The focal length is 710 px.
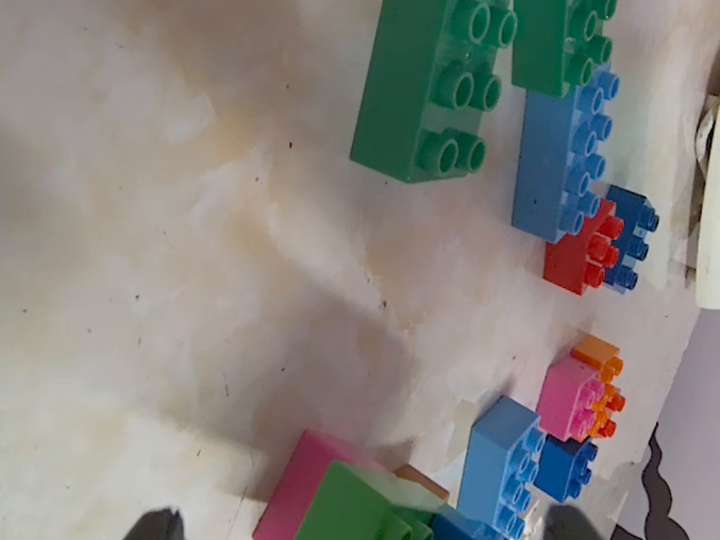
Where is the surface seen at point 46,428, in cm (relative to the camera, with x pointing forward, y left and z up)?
(13.6, 5.7, -2.6)

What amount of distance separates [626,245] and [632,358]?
0.757ft

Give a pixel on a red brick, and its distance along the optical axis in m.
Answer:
(586,258), 0.323 m

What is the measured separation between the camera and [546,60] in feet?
0.75

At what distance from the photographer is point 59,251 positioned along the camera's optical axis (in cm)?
12.2

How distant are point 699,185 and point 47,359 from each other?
0.56 meters

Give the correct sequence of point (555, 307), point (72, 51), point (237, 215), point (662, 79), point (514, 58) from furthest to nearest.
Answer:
point (662, 79) > point (555, 307) > point (514, 58) > point (237, 215) > point (72, 51)

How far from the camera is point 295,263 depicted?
0.584ft

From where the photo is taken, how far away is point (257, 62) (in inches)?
5.58

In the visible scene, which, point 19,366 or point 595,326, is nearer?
point 19,366

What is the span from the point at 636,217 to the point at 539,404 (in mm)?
106

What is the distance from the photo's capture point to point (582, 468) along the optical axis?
1.425 ft

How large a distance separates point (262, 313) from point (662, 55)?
0.993ft

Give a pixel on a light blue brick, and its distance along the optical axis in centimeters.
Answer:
(558, 159), 25.9 centimeters

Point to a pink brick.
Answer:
(290,488)

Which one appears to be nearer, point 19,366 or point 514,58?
point 19,366

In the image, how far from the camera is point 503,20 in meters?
0.17

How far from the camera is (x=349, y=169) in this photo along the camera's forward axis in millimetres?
182

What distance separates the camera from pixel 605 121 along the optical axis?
0.872ft

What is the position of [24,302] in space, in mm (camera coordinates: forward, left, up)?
(121, 56, -4)
